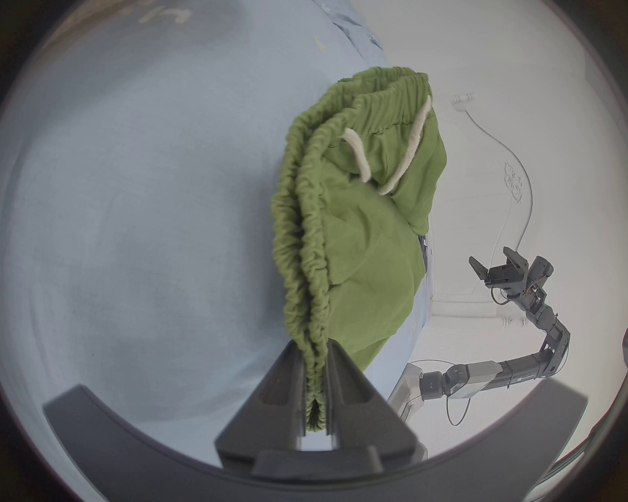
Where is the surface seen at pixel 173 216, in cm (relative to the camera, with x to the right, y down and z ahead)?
(-5.3, -1.3, 5.2)

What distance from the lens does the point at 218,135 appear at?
2.45 inches

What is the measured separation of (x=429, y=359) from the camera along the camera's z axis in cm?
44.9

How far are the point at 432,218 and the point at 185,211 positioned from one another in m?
1.039

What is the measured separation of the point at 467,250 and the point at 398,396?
2.506 feet

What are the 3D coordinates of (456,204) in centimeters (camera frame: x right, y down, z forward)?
(75.7, -25.0, 72.4)

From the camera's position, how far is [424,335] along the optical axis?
1.973 ft

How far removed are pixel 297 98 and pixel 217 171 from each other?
3.82 inches

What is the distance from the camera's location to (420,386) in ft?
1.131

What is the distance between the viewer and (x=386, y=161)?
11.6 centimetres

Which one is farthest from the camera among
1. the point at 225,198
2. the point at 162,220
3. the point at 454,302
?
the point at 454,302

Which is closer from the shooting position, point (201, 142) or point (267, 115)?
point (201, 142)

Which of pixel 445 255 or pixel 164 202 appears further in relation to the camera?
pixel 445 255

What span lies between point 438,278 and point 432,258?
11.0 centimetres

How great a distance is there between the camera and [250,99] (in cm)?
7.3

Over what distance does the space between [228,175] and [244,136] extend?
25mm

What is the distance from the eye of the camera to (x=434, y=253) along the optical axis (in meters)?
0.788

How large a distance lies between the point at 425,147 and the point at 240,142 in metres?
0.123

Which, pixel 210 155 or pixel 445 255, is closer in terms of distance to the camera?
pixel 210 155

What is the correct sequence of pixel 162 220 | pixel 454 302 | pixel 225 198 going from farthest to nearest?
1. pixel 454 302
2. pixel 225 198
3. pixel 162 220

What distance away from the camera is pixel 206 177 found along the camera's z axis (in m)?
0.061

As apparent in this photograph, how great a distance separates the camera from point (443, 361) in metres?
0.431

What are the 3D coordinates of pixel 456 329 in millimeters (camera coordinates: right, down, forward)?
(651, 356, 587)
